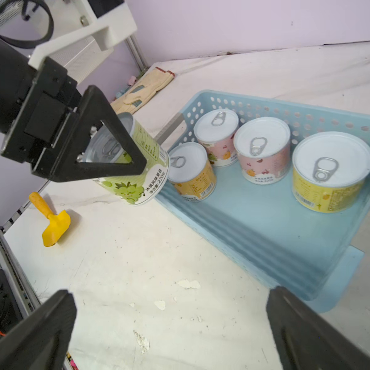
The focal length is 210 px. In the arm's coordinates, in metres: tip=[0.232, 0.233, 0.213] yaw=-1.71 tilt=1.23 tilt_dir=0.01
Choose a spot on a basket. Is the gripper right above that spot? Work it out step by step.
Basket: at (271, 216)
Going straight down, the gripper lands at: (239, 347)
Error right in the image ≈ 0.076 m
Error up in the image ≈ 0.138 m
Image right, in the arm's axes = (cos(yaw), sin(yaw)) = (cos(-1.71), sin(-1.71)) = (-0.139, -0.990)
Image up, in the arm's axes = (-sin(yaw), cos(yaw)) = (0.990, -0.139)
Move = error right × image right + error up × image up = 0.076 × (-0.139, -0.990) + 0.138 × (0.990, -0.139) = (0.126, -0.094) m
Target = tip + move = (0.232, 0.233) + (0.126, -0.094) = (0.358, 0.139) m
Distance to move = √(0.126² + (-0.094)²) = 0.157 m
Lined up (within 0.02 m)? 0.157 ≥ 0.02, so no
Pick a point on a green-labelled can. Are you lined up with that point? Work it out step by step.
Green-labelled can: at (128, 190)
Going straight down, the gripper lands at: (239, 347)
Error right in the image ≈ -0.063 m
Error up in the image ≈ 0.108 m
Image right, in the arm's axes = (cos(yaw), sin(yaw)) = (cos(-1.71), sin(-1.71)) = (-0.139, -0.990)
Image up, in the arm's axes = (-sin(yaw), cos(yaw)) = (0.990, -0.139)
Move = error right × image right + error up × image up = -0.063 × (-0.139, -0.990) + 0.108 × (0.990, -0.139) = (0.116, 0.047) m
Target = tip + move = (0.232, 0.233) + (0.116, 0.047) = (0.348, 0.280) m
Distance to move = √(0.116² + 0.047²) = 0.125 m
Lined up (within 0.02 m)? 0.125 ≥ 0.02, so no
